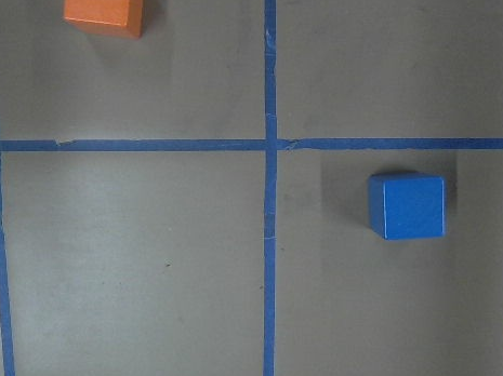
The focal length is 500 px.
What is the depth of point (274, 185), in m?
0.449
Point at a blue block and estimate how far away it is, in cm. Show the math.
Location: (407, 201)
Edge pixels: (369, 206), (445, 206)
Span in the image = 445 − 369 = 76 px
True span ≈ 6.3 cm
Depth = focal length × true span / span in the image = 500 × 6.3 / 76 = 41.4 cm
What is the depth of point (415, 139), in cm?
44.4
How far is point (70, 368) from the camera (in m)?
0.475
